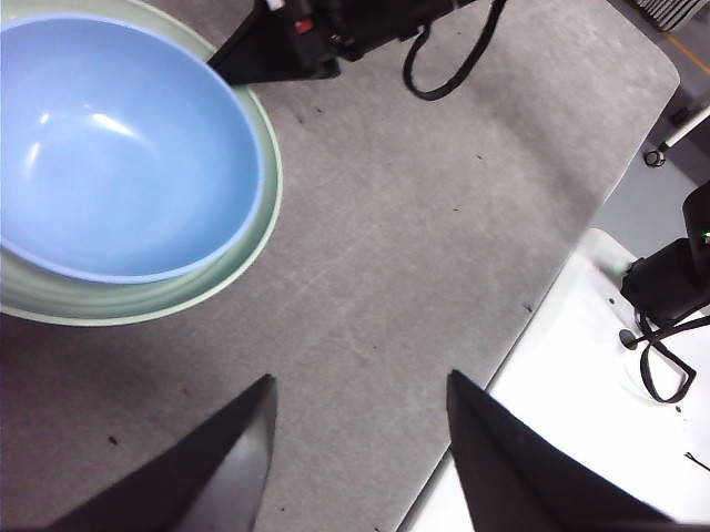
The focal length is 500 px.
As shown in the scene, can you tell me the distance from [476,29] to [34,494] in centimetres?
61.4

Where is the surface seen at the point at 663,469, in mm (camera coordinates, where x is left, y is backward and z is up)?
(-241, -405, -163)

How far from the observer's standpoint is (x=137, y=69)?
0.947ft

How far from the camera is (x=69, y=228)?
27.3cm

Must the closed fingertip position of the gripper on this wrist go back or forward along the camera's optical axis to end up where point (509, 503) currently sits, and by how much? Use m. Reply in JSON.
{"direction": "back", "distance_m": 0.041}

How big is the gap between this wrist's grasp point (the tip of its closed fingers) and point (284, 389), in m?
0.20

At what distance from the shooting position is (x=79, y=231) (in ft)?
0.90

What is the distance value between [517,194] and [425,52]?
0.613 ft

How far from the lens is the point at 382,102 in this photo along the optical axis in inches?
18.80

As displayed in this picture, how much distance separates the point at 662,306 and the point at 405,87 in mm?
321

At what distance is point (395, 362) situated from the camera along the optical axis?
1.164ft

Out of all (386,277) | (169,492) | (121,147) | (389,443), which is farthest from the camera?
(386,277)

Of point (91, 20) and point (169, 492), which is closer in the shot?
point (169, 492)

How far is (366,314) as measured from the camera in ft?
1.19

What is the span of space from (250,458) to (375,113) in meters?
0.41

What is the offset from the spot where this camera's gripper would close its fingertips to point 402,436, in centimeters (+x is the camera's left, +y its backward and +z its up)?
(-2.4, -20.8, -8.2)

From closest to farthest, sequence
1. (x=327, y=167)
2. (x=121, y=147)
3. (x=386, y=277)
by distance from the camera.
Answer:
(x=121, y=147), (x=386, y=277), (x=327, y=167)

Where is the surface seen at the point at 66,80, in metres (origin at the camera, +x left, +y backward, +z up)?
(0.161, -0.275, 0.101)

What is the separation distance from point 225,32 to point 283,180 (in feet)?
0.50

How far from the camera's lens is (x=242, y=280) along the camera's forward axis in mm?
336

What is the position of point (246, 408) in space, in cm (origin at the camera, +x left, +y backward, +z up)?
(2.3, -10.1, -2.8)

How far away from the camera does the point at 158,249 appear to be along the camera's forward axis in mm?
288

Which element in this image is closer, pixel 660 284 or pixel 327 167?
pixel 327 167

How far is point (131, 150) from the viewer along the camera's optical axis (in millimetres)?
301

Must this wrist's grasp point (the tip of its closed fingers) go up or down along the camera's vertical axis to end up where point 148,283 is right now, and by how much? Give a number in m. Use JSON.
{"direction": "up", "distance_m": 0.021}

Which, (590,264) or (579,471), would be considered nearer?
(579,471)

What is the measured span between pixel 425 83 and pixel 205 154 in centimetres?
28.7
